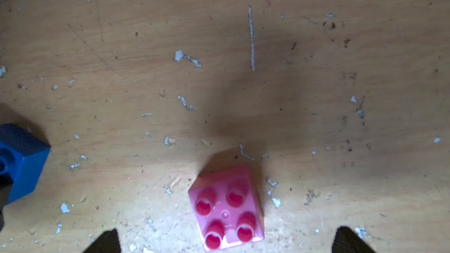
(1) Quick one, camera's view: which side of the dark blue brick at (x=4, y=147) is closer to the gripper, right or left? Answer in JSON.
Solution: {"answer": "right"}
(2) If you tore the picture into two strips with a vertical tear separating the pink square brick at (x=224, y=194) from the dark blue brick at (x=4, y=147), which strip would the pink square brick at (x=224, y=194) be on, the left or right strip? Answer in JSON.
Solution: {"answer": "right"}
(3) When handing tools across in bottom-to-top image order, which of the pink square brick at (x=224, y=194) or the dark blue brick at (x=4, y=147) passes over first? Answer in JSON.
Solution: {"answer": "the pink square brick"}
